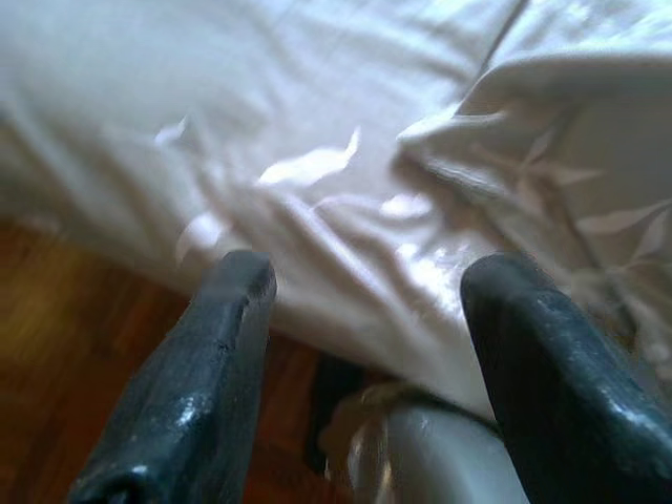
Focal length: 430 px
> Given 370 millimeters, is the surface at (561, 131) nearer the camera than that?
Yes
> Distance between the surface at (348, 309) and the surface at (282, 18) please
In mm, please.
182
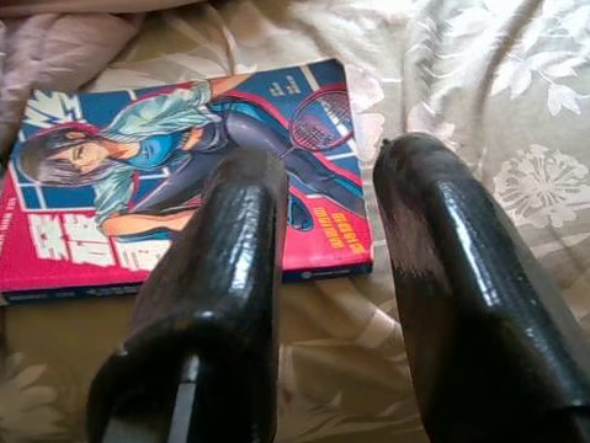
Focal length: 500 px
> Given 100 millimeters, is the surface at (499, 187) nearer the camera than that?
No
> Distance between the surface at (345, 374) and the surface at (105, 255) please
In mm, please.
143
